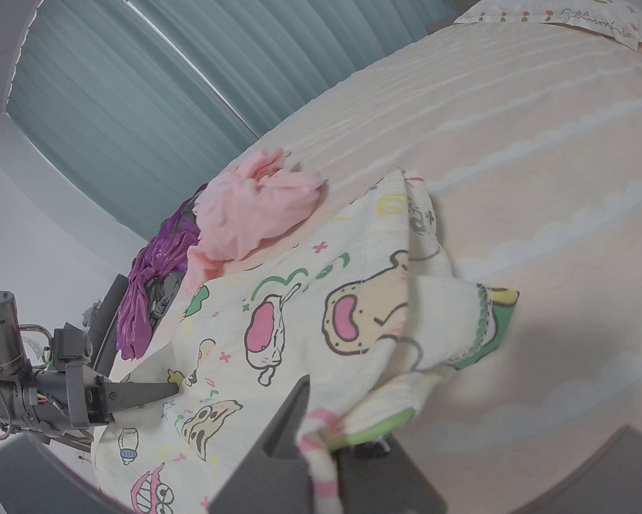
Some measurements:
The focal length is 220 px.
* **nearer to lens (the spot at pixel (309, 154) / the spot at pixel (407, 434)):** spot at pixel (407, 434)
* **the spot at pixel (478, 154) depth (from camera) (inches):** 5.5
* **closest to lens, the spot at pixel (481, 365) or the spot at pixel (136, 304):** spot at pixel (481, 365)
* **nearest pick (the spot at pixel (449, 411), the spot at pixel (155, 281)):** spot at pixel (449, 411)
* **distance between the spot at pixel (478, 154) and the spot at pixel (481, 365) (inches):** 6.1
